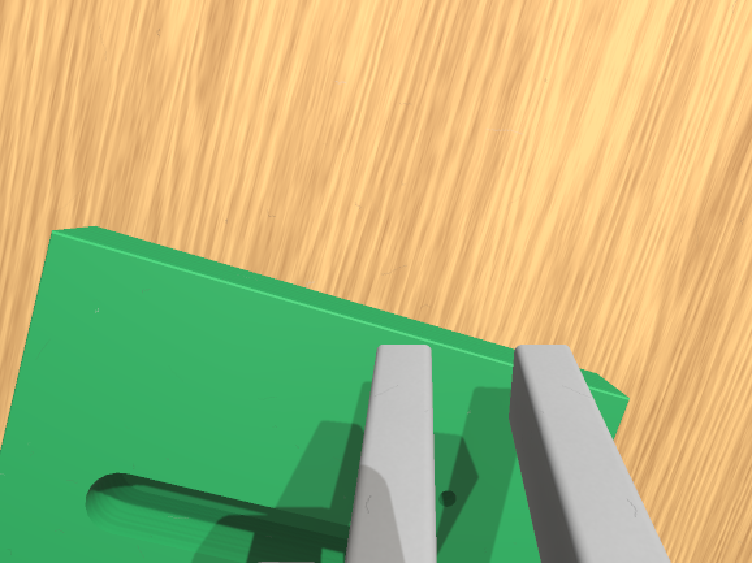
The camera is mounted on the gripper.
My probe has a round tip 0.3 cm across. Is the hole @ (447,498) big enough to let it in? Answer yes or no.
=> yes
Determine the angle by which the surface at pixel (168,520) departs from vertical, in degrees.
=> 0°
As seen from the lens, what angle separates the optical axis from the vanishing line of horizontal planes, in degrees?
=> 80°
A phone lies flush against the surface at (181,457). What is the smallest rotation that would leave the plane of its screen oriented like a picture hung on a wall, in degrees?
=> 90°
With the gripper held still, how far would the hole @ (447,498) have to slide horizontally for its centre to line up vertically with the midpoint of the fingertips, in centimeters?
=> 4.0 cm
